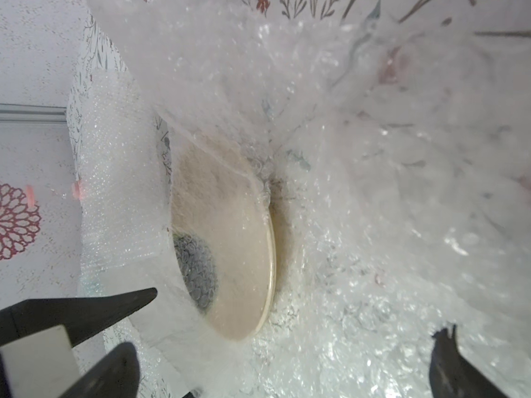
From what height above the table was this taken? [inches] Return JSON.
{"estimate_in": 5.4}
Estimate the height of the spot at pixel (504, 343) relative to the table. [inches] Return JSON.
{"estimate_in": 0.0}
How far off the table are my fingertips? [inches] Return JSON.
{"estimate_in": 3.1}
